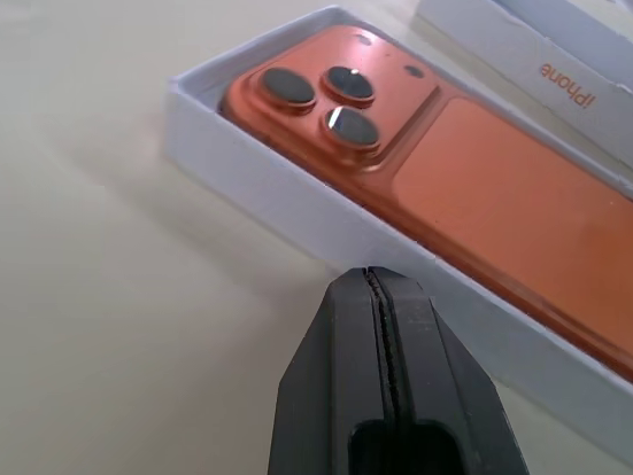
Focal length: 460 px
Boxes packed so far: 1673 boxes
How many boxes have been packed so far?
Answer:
So far, 1673 boxes have been packed.
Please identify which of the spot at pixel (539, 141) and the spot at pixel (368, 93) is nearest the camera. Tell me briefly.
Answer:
Pretty sure it's the spot at pixel (368, 93).
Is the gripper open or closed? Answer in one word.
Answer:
Closed
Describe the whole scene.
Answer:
An orange phone with three camera lenses lies face down in an open white box on a pale surface. Another white box part with orange lettering is at the upper right. A dark gripper with its jaws together reaches in from the bottom, close to the side of the box.
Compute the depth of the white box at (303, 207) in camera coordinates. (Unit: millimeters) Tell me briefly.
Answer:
Approximately 106 millimetres.
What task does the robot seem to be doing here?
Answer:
It seems to be handling or packing a phone and its box.
